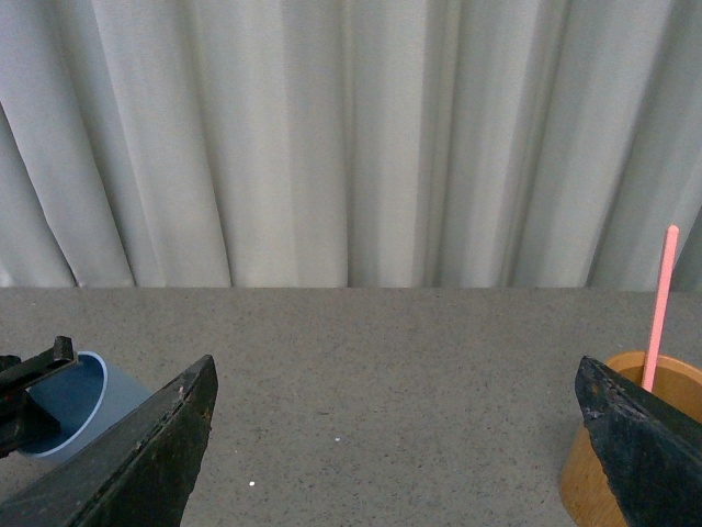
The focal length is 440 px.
**Which vertical direction, in this photo, should the gripper move to close the distance between itself and the round wooden holder located at 669,387?**
down

**Would moving right or moving left take the gripper away from the pinkish-red chopstick located at 671,235?**
left

**To come in line with the gripper, should the round wooden holder located at 669,387 be moved right or left in this photo?**
left

**in the photo, does the round wooden holder located at 669,387 have to go down or up to get to the pinkish-red chopstick located at 671,235?**
up

